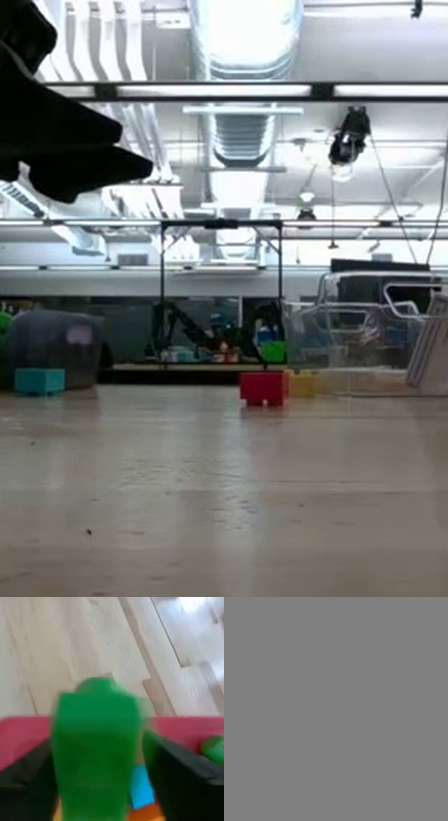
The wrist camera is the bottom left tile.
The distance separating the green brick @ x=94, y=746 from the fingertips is 3.4 cm.
